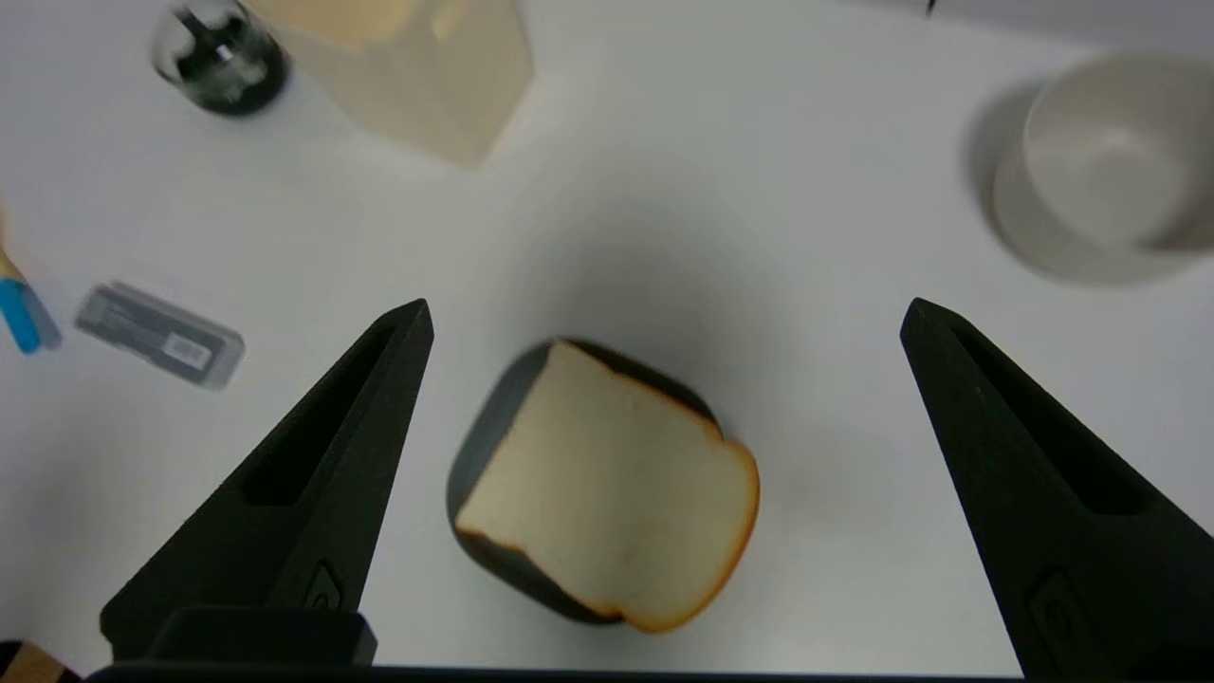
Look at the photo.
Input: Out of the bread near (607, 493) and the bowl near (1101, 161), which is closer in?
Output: The bread.
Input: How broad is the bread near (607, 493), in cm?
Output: 12.8 cm.
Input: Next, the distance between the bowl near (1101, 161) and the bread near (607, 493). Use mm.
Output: 329 mm.
